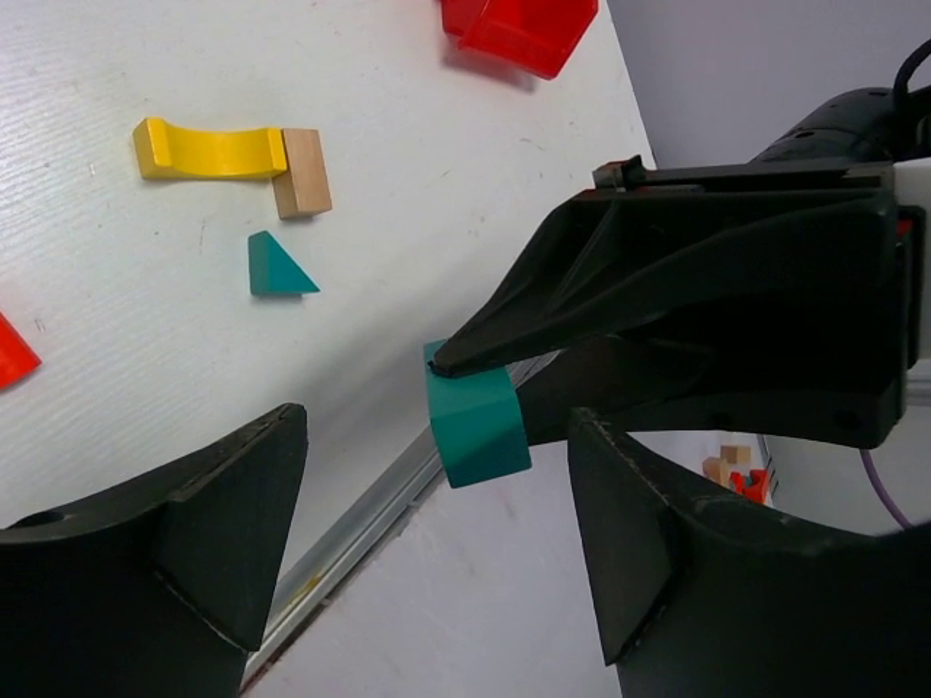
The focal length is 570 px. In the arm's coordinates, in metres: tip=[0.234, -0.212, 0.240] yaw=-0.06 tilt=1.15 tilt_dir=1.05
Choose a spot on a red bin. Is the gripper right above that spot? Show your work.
Red bin: at (534, 35)
Going straight down, the gripper lands at: (152, 405)
Offset right in the image ≈ 0.262 m
Offset up in the image ≈ 0.306 m
Image right, in the arm's axes = (cos(yaw), sin(yaw)) = (cos(-0.06), sin(-0.06)) = (0.998, -0.060)
Image up, in the arm's axes = (-sin(yaw), cos(yaw)) = (0.060, 0.998)
Move = offset right × image right + offset up × image up = 0.262 × (0.998, -0.060) + 0.306 × (0.060, 0.998) = (0.280, 0.290) m
New position = tip + move = (0.234, -0.212) + (0.280, 0.290) = (0.514, 0.078) m
Distance to move = √(0.280² + 0.290²) = 0.403 m
Lined up (within 0.02 m)? 0.403 ≥ 0.02, so no
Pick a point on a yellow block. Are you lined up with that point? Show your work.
Yellow block: at (169, 151)
Going straight down, the gripper lands at: (152, 405)
Offset right in the image ≈ -0.006 m, ignoring height (the point only appears right of the landing spot because of the viewpoint)
Offset up in the image ≈ 0.132 m
Image right, in the arm's axes = (cos(yaw), sin(yaw)) = (cos(-0.06), sin(-0.06)) = (0.998, -0.060)
Image up, in the arm's axes = (-sin(yaw), cos(yaw)) = (0.060, 0.998)
Move = offset right × image right + offset up × image up = -0.006 × (0.998, -0.060) + 0.132 × (0.060, 0.998) = (0.002, 0.132) m
New position = tip + move = (0.234, -0.212) + (0.002, 0.132) = (0.236, -0.080) m
Distance to move = √(0.002² + 0.132²) = 0.132 m
Lined up (within 0.02 m)? 0.132 ≥ 0.02, so no
